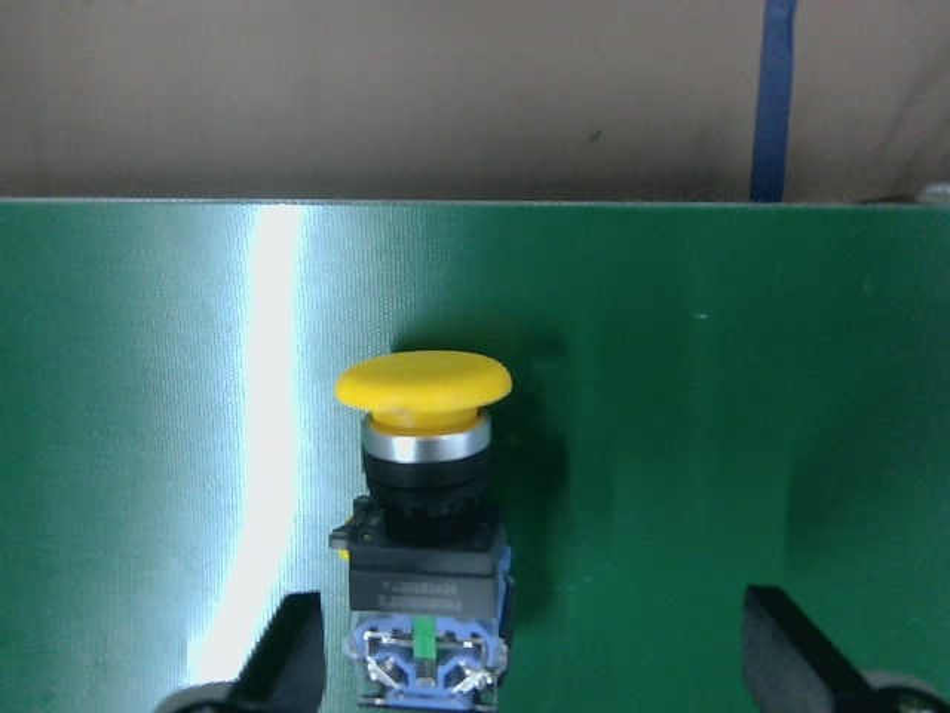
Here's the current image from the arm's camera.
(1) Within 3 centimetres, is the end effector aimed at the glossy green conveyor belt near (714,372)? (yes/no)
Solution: no
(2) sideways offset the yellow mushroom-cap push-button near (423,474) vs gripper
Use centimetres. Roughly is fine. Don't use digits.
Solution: left by two centimetres
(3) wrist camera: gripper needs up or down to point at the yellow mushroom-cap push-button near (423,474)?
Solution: up
